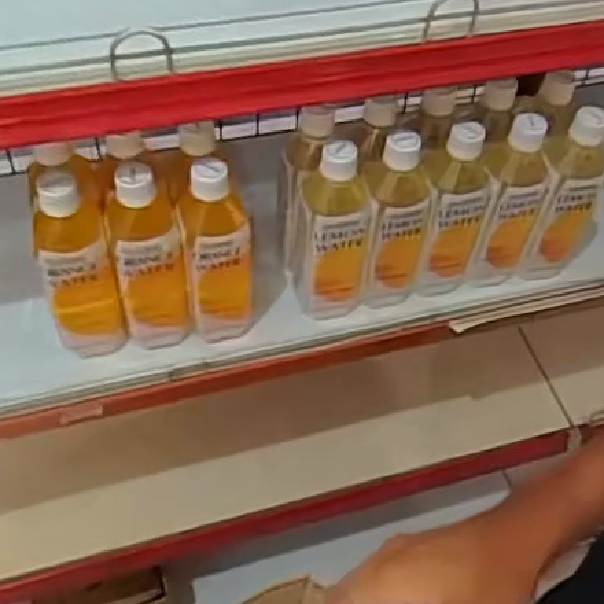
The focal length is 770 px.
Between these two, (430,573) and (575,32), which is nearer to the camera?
(430,573)

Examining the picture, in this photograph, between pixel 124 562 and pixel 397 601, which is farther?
pixel 124 562

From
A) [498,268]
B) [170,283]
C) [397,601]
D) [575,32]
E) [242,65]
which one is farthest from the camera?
[498,268]

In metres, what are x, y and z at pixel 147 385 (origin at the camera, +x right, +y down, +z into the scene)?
(-0.145, 0.079, 0.727)

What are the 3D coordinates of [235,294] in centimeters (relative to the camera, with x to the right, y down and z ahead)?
(-6.1, -0.7, 71.2)

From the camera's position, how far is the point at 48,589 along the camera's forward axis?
974 millimetres

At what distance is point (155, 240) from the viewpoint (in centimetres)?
65.0

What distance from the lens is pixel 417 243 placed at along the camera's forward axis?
737 mm

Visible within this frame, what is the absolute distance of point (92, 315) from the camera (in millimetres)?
705

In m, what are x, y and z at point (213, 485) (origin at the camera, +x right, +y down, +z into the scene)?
(-0.118, 0.247, 1.035)

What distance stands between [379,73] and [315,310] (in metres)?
0.276

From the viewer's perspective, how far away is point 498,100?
724 mm

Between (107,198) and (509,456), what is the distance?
0.731 meters

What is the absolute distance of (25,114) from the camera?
53.5cm

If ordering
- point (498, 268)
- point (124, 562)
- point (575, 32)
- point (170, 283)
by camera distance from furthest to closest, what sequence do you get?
point (124, 562)
point (498, 268)
point (170, 283)
point (575, 32)

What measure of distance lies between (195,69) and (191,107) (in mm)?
28

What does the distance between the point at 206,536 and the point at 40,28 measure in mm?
639

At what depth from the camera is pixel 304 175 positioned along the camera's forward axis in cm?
70.0

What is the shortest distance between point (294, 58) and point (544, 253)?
37.1 cm

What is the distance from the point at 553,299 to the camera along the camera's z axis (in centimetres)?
81.1

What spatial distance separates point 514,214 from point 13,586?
746 mm

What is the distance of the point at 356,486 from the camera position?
1.052 metres

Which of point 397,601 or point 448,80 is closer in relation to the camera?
point 397,601
